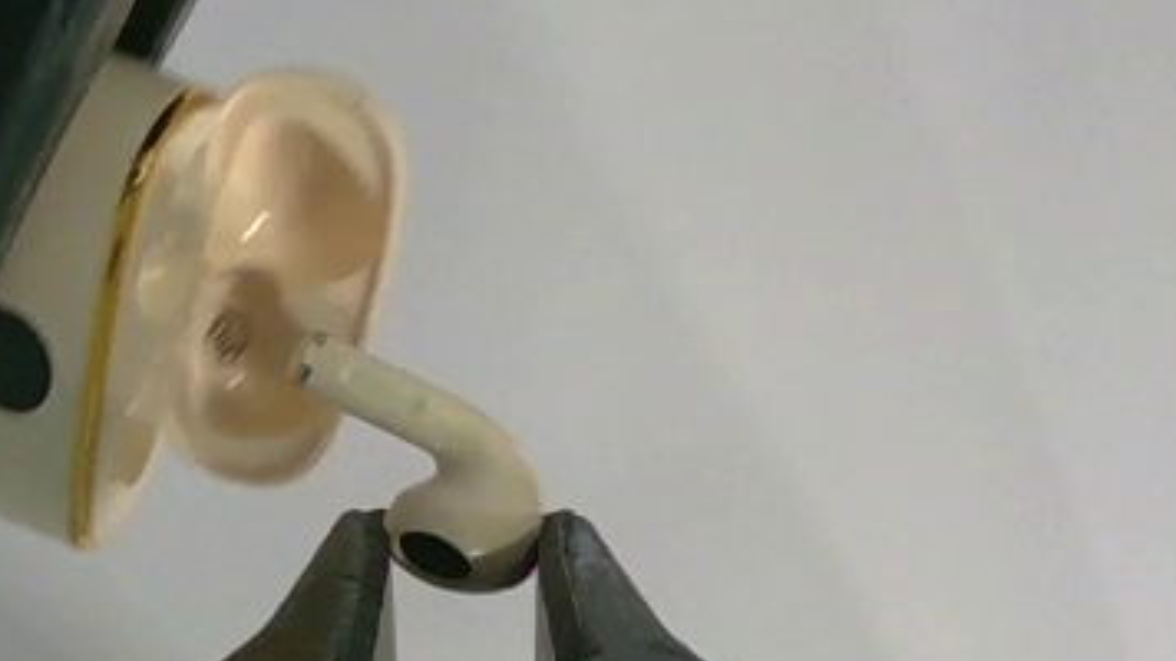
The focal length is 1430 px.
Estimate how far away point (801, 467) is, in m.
0.597
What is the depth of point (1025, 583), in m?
0.607
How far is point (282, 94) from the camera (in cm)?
14.2
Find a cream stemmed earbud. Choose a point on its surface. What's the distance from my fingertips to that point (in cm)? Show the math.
Where the fingertips would meet: at (466, 533), depth ≈ 14.9 cm
Cream stemmed earbud: at (444, 464), depth ≈ 13.8 cm
Forward = object depth − fingertip depth = 13.8 − 14.9 = -1.1 cm
Right of the fingertips ≈ -0.2 cm
Down from the fingertips ≈ -0.8 cm
Straight-line distance = √(forward² + right² + down²) = √((-1.1)² + (-0.2)² + (-0.8)²) = 1.4 cm
